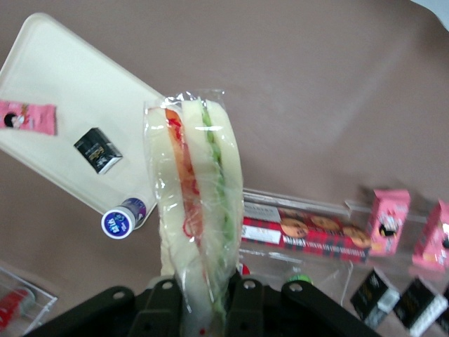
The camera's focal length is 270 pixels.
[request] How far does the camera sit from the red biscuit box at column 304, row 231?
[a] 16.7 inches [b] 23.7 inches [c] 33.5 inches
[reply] [a]
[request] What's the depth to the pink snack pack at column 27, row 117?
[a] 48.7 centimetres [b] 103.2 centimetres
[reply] [a]
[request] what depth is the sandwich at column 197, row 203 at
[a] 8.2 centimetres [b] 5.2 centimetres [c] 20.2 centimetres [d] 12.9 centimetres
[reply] [d]
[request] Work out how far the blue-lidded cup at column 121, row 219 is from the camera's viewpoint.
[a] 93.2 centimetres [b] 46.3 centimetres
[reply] [b]
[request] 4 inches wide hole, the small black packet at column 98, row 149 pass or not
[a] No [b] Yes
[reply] [b]
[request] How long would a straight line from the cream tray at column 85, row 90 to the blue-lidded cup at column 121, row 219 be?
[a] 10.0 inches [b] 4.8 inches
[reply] [a]
